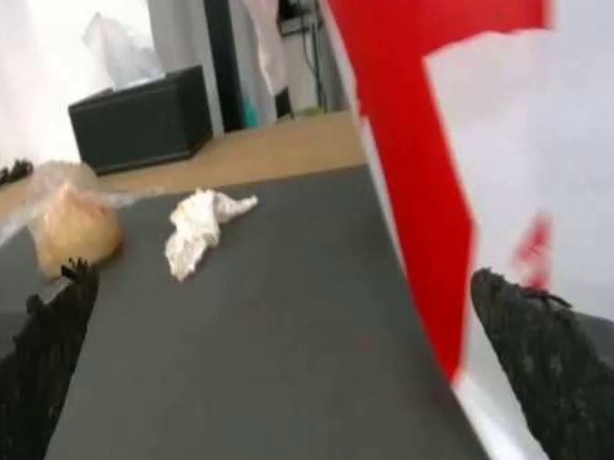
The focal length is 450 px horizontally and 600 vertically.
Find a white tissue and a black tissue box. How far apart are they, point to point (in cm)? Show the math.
White tissue: pixel (197, 218), depth: about 42.9 cm
Black tissue box: pixel (154, 122), depth: about 71.9 cm
Gap in the image plane: about 17.6 cm
Depth gap = 71.9 - 42.9 = 29.0 cm
Straight-line distance = sqrt(gap in the image plane^2 + depth gap^2) = sqrt(17.6^2 + 29.0^2) = 33.9 cm
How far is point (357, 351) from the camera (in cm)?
25.9
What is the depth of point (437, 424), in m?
0.207
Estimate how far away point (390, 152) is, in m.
0.200
